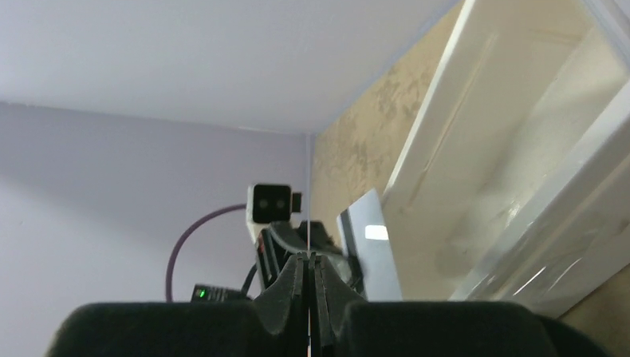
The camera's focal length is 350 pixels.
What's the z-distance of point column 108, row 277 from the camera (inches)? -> around 33.1 inches
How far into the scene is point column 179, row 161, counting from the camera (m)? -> around 0.886 meters
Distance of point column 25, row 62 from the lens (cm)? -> around 57.9 centimeters
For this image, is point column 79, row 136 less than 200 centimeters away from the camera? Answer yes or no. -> yes
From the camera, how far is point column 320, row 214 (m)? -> around 0.729 meters
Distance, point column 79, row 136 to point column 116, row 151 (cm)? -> around 9.6 centimeters
